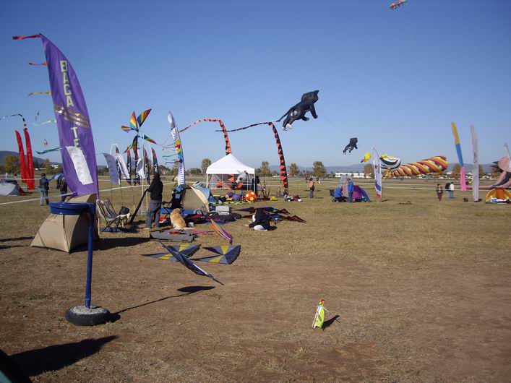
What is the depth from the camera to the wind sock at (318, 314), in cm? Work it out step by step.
Edges: (324, 299), (316, 328)
True span across the view ≈ 33.1 cm
Apparent span = √((324 - 316)² + (328 - 299)²) = 30 px
Focal length ≈ 560 px
Distance from the camera = focal length · true span / apparent span = 560 · 33.1 / 30 = 617.9 cm
